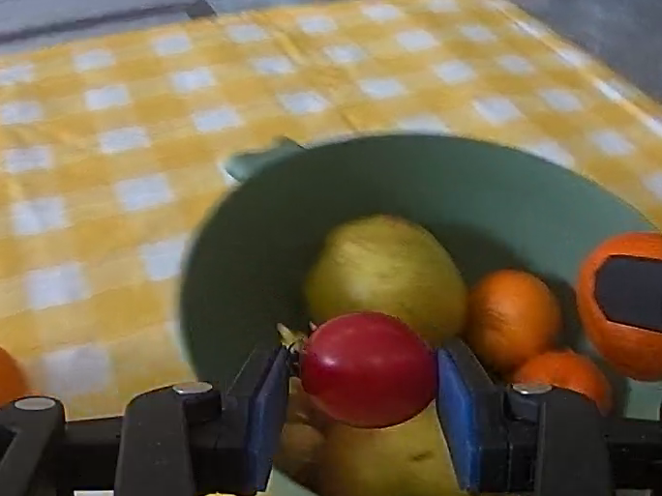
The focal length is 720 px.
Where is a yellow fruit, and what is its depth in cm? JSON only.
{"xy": [378, 264], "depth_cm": 29.0}
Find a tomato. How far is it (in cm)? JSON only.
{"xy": [368, 368], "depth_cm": 14.2}
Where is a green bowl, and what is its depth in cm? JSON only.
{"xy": [502, 207], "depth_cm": 33.6}
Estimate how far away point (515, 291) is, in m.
0.309
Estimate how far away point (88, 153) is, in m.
0.424
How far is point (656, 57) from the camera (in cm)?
163.8
